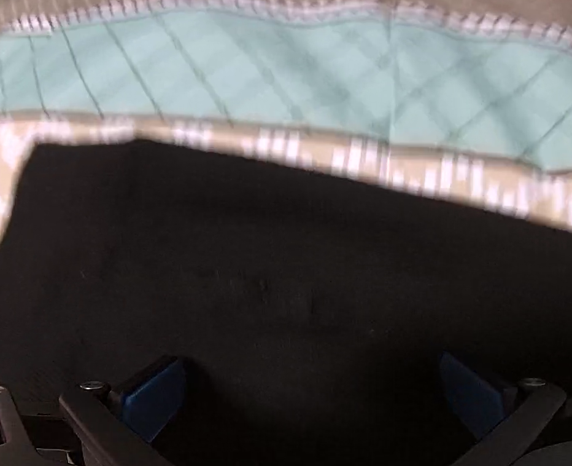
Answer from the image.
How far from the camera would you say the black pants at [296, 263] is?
approximately 0.166 m
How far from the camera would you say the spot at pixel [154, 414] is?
approximately 0.118 m
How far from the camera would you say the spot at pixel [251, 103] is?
approximately 0.208 m
